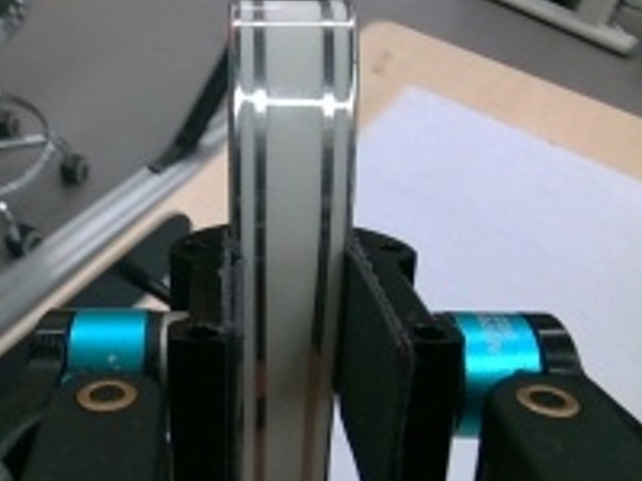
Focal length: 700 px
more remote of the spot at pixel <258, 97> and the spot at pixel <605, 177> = The spot at pixel <605, 177>.
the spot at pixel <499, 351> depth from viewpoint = 0.084 m.
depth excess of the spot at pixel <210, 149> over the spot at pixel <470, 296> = 1.007 m.
